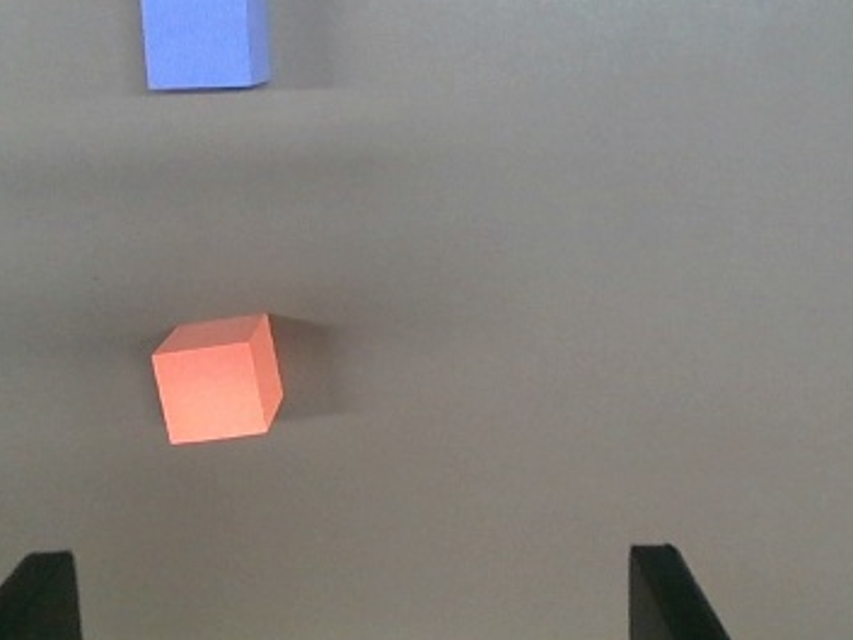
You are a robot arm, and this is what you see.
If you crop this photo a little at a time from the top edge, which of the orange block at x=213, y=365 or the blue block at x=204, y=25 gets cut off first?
the blue block
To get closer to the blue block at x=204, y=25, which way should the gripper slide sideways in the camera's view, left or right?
left
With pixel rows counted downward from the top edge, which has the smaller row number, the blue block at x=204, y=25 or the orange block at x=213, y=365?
the blue block
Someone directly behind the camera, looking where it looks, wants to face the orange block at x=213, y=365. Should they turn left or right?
left
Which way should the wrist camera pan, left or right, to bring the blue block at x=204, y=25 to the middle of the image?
left
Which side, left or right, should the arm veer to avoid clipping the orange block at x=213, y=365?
right
